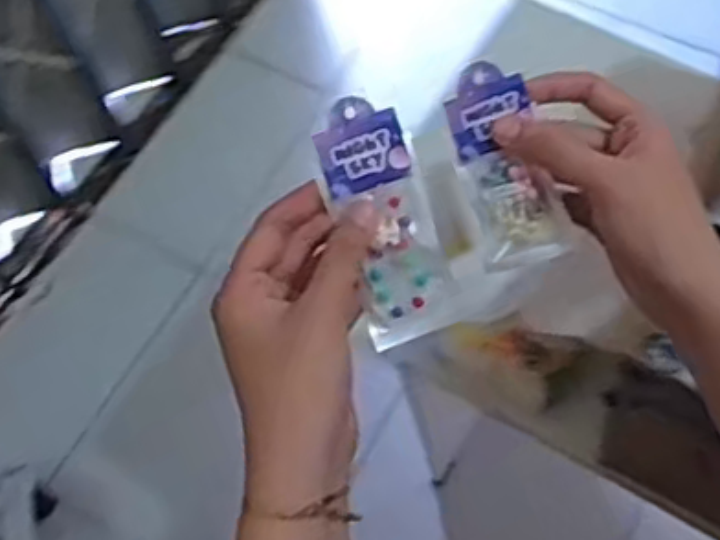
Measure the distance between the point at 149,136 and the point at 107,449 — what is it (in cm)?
58.4

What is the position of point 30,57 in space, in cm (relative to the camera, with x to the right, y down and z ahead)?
(-47.3, -31.1, 154.9)

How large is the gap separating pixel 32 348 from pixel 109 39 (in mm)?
516

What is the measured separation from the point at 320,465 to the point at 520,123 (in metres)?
0.180

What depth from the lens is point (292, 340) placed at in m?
0.460

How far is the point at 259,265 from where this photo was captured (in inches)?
19.29

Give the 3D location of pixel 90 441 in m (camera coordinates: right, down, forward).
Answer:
(-0.379, 0.242, 1.578)

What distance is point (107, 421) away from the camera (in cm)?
159.5

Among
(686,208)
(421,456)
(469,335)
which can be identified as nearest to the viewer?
(686,208)

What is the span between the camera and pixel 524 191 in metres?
0.492

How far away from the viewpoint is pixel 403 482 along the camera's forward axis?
152.5 centimetres

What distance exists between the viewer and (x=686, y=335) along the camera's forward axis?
463mm

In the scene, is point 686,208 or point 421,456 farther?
point 421,456

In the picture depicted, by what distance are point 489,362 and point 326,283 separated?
0.378 metres

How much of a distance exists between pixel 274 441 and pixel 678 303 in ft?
0.620

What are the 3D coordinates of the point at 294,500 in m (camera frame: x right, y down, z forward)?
(-0.025, 0.095, 0.446)

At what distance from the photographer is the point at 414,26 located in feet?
6.443

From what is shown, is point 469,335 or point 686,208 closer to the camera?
point 686,208

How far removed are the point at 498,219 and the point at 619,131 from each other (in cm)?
7.4

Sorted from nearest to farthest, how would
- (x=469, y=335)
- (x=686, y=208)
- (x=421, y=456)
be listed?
(x=686, y=208), (x=469, y=335), (x=421, y=456)

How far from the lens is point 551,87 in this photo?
19.60 inches

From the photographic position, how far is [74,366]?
180.2 centimetres
